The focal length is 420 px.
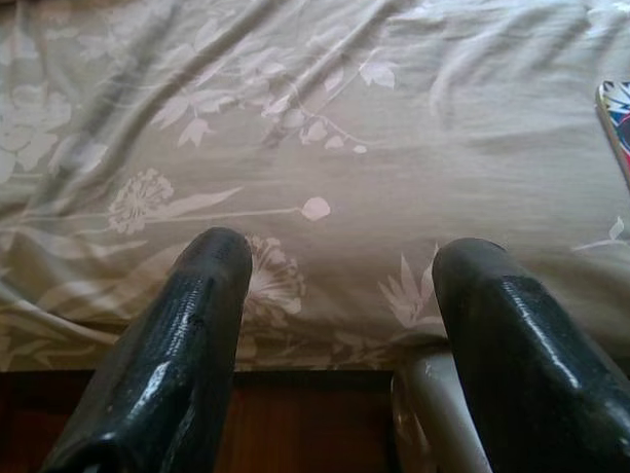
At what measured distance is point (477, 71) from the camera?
376mm

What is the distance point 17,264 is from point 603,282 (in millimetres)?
446

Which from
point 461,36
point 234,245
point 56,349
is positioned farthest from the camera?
point 461,36

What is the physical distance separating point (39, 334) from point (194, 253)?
1.092 feet

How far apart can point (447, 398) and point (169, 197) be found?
25.8cm

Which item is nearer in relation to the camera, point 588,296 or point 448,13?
point 588,296

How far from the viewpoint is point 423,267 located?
0.310m

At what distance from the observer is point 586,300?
29.9cm

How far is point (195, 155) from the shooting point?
357 mm

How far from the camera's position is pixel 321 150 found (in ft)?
1.151

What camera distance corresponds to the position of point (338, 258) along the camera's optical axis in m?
0.316

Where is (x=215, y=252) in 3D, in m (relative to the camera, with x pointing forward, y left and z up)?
(0.086, 0.021, -0.003)

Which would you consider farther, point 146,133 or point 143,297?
point 146,133

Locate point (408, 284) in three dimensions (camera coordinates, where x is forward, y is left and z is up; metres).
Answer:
(0.311, -0.069, -0.036)

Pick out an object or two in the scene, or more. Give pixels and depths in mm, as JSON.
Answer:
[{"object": "floral sheet", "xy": [321, 120], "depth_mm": 365}]

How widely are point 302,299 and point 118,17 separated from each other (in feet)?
1.198

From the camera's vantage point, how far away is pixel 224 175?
347 millimetres

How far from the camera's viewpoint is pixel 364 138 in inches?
13.90
